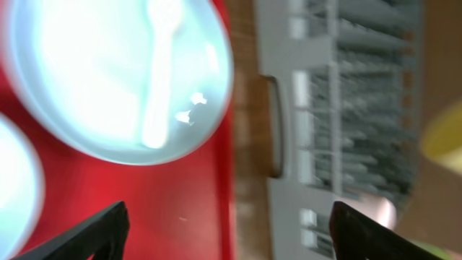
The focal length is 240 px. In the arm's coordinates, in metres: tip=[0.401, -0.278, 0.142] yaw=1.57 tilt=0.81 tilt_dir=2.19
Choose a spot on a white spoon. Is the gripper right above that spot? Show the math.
White spoon: pixel (157, 126)
Going straight down, the gripper lands at: (127, 167)
Offset right in the image: about 0.032 m
Offset up in the image: about 0.034 m
Image right, in the arm's axes = (cos(yaw), sin(yaw)) = (cos(1.57), sin(1.57)) = (0.001, 1.000)
Image up, in the arm's axes = (-sin(yaw), cos(yaw)) = (-1.000, 0.001)
Move = offset right * image right + offset up * image up = 0.032 * (0.001, 1.000) + 0.034 * (-1.000, 0.001) = (-0.034, 0.032) m
New position = tip + move = (0.401, -0.278) + (-0.034, 0.032) = (0.367, -0.246) m
Distance to move = sqrt((-0.034)^2 + 0.032^2) = 0.047 m
Lined up (within 0.02 m)? 0.047 >= 0.02, so no
